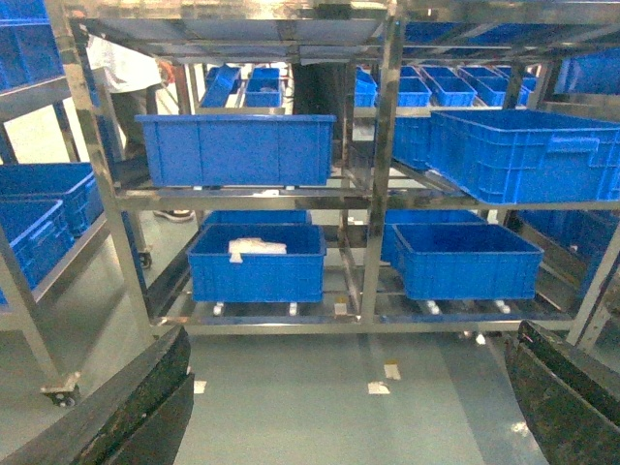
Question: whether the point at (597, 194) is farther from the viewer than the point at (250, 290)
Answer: No

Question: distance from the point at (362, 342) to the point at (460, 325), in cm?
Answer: Around 40.5 centimetres.

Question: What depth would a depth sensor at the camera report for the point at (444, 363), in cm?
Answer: That's 139.0 centimetres.

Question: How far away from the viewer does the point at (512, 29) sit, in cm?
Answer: Close to 88.6 centimetres.

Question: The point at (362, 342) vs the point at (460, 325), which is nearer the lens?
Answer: That would be the point at (460, 325).

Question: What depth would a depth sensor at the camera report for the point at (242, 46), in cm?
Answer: It's about 107.7 centimetres away.

